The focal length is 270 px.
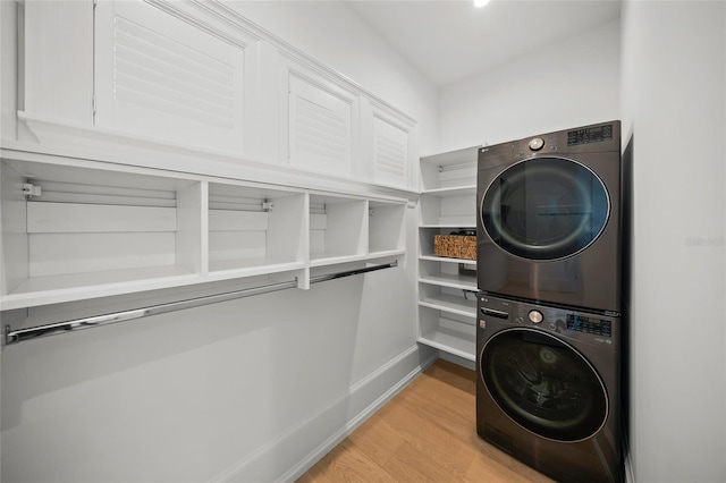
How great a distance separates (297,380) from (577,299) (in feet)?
5.01

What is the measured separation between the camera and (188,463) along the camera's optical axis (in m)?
1.10

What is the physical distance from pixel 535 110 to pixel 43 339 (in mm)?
3143

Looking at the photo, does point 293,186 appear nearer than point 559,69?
Yes

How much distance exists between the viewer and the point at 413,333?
2.42 meters

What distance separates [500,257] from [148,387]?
1772 mm

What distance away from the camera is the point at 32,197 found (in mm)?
775

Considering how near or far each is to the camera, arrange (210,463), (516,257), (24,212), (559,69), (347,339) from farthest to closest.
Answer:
(559,69) → (347,339) → (516,257) → (210,463) → (24,212)

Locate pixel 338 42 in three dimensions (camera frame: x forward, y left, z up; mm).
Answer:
(1708, 157, 1283)

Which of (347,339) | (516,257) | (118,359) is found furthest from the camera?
(347,339)

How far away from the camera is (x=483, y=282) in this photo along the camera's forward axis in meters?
1.63

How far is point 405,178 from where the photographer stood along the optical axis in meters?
2.26

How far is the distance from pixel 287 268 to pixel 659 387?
4.77 ft

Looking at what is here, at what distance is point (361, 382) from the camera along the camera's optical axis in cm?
189

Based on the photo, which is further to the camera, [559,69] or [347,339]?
[559,69]

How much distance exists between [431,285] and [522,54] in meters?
2.15

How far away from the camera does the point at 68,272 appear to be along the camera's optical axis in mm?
837

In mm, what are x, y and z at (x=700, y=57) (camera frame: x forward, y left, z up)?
(795, -1012, 553)

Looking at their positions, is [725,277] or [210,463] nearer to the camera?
[725,277]

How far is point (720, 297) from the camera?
778 mm

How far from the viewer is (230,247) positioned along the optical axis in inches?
47.4

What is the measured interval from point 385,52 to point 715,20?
5.82 feet

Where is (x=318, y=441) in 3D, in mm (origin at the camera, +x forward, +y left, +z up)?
(1583, 268, -1195)
